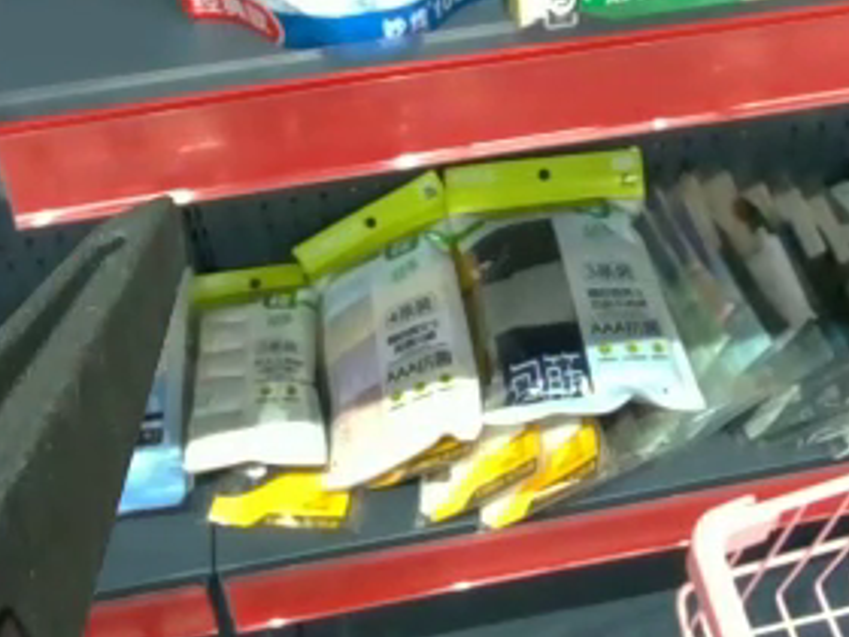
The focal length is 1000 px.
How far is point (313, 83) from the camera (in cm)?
35.5
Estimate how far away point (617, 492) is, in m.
0.65
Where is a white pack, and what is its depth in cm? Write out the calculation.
Position in the image: (253, 401)
Opposite edges: (196, 371), (314, 364)
Span in pixels = sqrt((314 - 196)^2 + (371 - 364)^2) = 118 px
Physical span ≈ 8.2 cm
Depth = focal length * physical span / span in pixels = 1000 * 8.2 / 118 = 69.5 cm
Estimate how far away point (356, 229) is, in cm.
75.0
